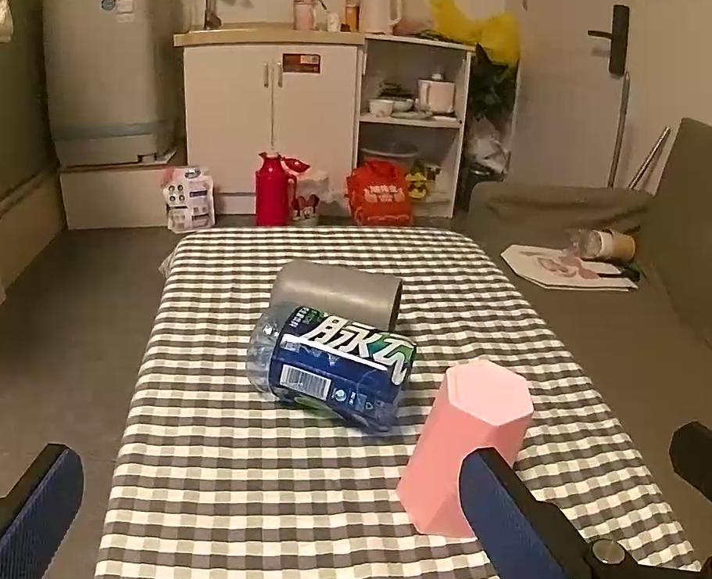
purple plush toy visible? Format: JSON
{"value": false}
What distance separates the washing machine located at (109, 70) from the camera? I need it in millimetres. Format: JSON
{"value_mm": 1526}
Taking the blue-labelled bottle located at (335, 368) as the closer one, how much farther is point (92, 391)? I need it in millimetres. Format: JSON
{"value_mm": 695}
What's the camera's distance to the grey cup located at (337, 293)? I need it in millimetres. Format: JSON
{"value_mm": 382}
